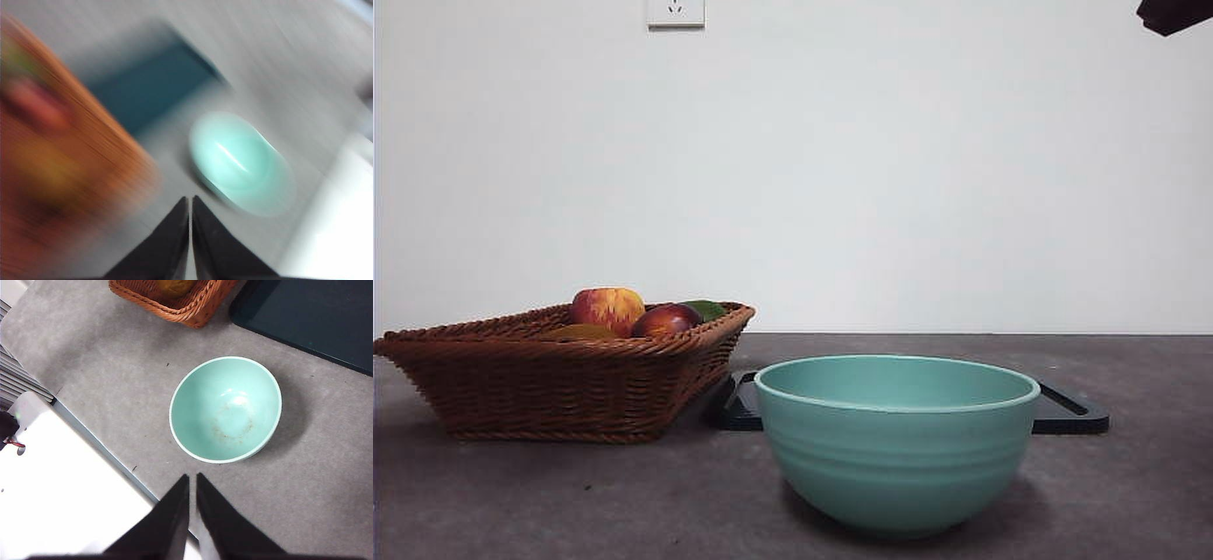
* **dist the spot at pixel 237,68 to the basket seen at 64,176:** 0.401 m
* **dist the spot at pixel 3,36 to the bowl seen at 242,164:** 0.400 m
* **the bowl seen at 242,164 z distance from camera:** 0.433 m
* **depth to the spot at pixel 25,19:** 0.490 m
* **the basket seen at 64,176 z distance from camera:** 0.322 m
